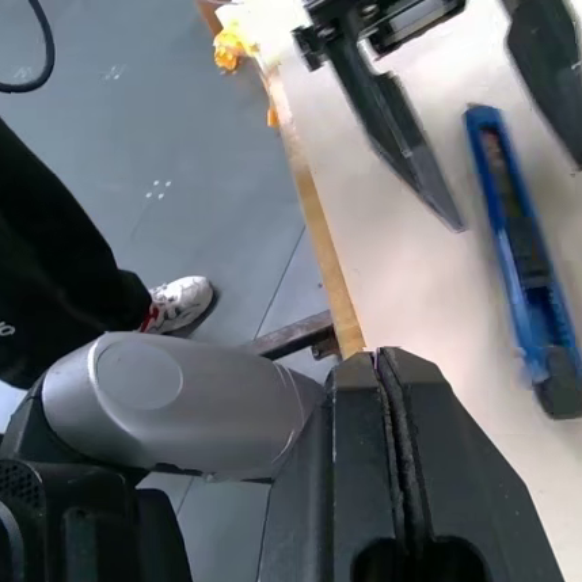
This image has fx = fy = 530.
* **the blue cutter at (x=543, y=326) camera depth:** 0.147 meters
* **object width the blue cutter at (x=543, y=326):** 0.014 meters
